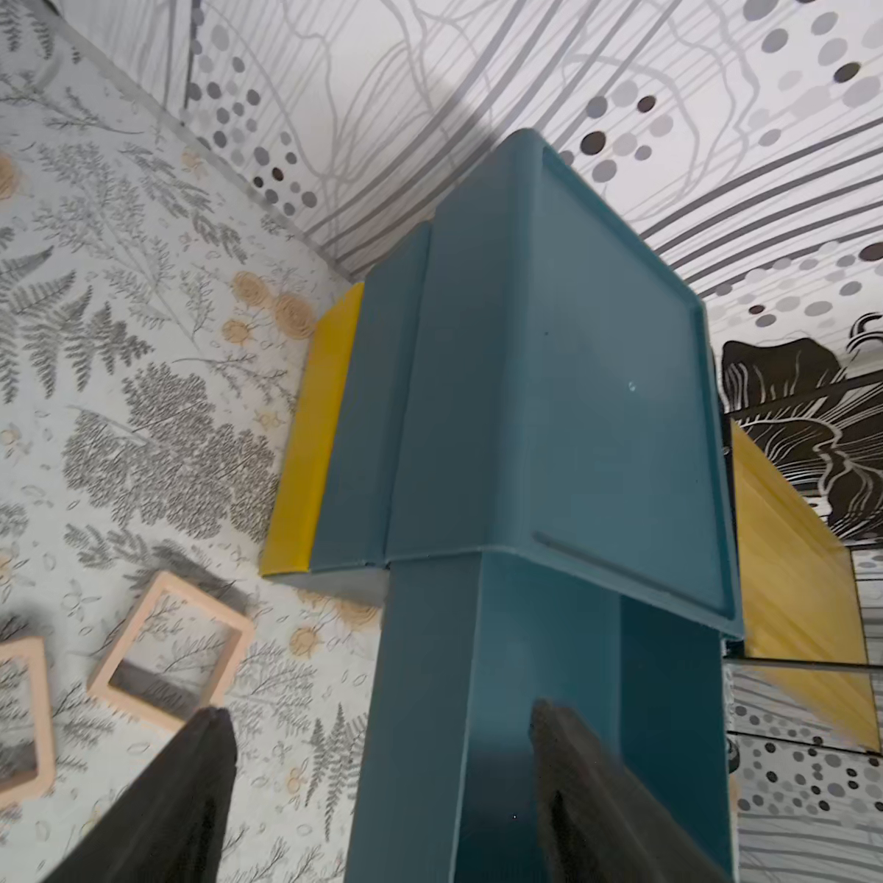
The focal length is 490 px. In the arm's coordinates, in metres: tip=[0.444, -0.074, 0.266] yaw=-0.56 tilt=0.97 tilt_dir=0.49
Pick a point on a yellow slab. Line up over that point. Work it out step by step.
Yellow slab: pixel (332, 341)
Where the gripper would land: (124, 657)
Error right in the picture ≈ 0.105 m
Error up in the picture ≈ 0.204 m
Picture right, in the arm's axes = (cos(yaw), sin(yaw)) = (cos(-0.56), sin(-0.56)) = (0.847, -0.531)
Picture up, in the arm's axes = (-sin(yaw), cos(yaw)) = (0.531, 0.847)
Move = error right × picture right + error up × picture up = 0.105 × (0.847, -0.531) + 0.204 × (0.531, 0.847) = (0.197, 0.117) m
Target = tip + move = (0.444, -0.074) + (0.197, 0.117) = (0.641, 0.043) m
Distance to move = √(0.197² + 0.117²) = 0.229 m
Already lined up (within 0.02 m)? 0.229 ≥ 0.02, so no
